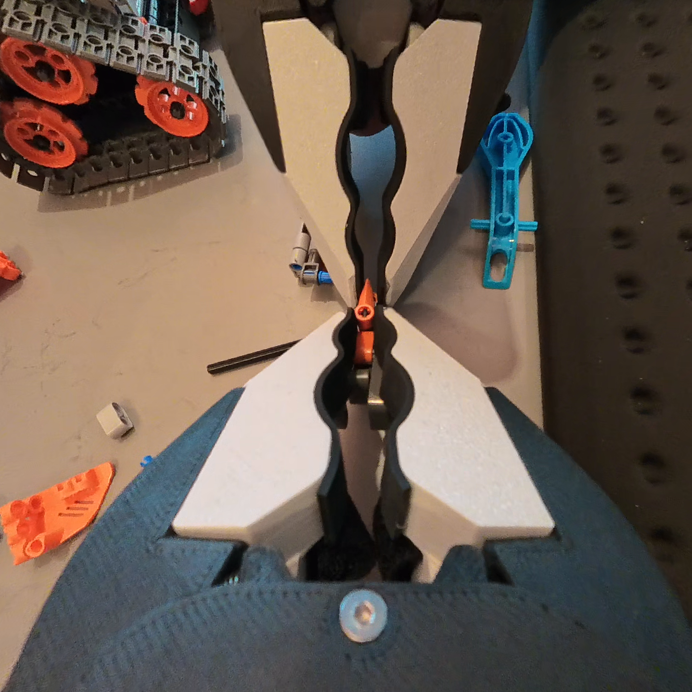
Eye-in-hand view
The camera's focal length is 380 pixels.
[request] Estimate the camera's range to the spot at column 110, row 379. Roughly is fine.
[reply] Approximately 0.19 metres
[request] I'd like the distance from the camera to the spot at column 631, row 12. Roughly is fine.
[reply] Approximately 0.19 metres
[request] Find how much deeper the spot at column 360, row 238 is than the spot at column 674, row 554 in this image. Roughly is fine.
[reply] Approximately 0.09 metres
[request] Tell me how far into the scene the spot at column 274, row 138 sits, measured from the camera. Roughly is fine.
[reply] Approximately 0.13 metres
